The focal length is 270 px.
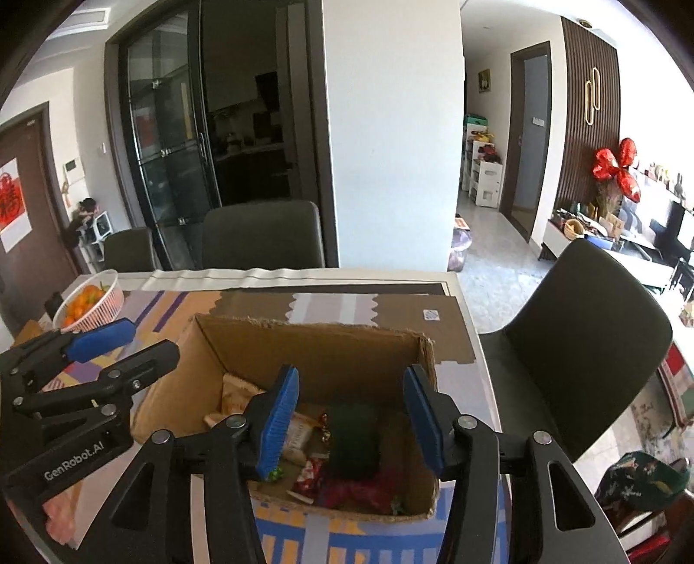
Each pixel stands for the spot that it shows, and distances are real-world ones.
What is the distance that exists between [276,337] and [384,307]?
0.27 m

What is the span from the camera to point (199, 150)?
1.20 metres

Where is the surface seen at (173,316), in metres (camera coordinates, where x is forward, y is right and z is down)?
(0.481, -0.381, 0.038)

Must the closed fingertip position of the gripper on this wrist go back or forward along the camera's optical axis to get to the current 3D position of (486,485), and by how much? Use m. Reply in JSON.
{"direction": "back", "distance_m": 0.082}

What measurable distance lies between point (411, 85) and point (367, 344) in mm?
1158

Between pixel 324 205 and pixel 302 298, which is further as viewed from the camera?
pixel 324 205

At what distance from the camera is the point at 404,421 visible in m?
0.29

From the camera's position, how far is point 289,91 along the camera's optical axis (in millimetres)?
1098

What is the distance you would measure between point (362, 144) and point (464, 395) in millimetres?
1104

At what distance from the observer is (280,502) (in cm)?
11.9

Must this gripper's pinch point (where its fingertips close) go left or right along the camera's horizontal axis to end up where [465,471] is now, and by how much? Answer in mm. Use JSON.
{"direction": "right", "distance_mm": 29}

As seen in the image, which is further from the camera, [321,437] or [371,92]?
[371,92]

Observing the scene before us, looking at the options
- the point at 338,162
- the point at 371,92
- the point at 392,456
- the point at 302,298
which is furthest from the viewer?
the point at 338,162

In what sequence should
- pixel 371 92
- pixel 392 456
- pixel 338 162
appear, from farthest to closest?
1. pixel 338 162
2. pixel 371 92
3. pixel 392 456

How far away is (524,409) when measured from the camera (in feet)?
1.68

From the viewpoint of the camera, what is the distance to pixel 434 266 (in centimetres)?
141.9

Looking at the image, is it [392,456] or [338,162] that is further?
[338,162]

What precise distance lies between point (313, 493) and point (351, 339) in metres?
0.17

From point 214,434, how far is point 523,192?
354.5 cm

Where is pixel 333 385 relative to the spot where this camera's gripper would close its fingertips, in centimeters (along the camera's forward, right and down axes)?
(15.3, -2.0, 5.8)

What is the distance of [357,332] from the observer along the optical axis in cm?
22.5

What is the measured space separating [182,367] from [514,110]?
359.2 centimetres

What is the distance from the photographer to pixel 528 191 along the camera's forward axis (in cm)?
246.7

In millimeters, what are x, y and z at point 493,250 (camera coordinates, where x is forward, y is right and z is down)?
(2127, 1277, -433)

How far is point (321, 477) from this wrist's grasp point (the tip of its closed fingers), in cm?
18.9

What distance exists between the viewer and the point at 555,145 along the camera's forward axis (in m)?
1.47

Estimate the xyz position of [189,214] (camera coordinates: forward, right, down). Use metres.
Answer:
(1.506, -1.091, -0.573)
